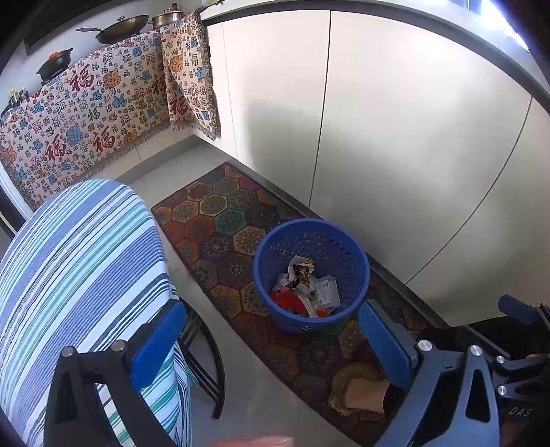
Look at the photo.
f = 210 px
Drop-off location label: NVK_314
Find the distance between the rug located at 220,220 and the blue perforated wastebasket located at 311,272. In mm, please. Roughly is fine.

My estimate is 417 millimetres.

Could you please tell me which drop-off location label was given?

The drop-off location label is NVK_314.

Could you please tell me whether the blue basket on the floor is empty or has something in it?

The blue basket has a few crumpled items and scraps in it.

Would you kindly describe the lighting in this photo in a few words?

Bright and fairly even

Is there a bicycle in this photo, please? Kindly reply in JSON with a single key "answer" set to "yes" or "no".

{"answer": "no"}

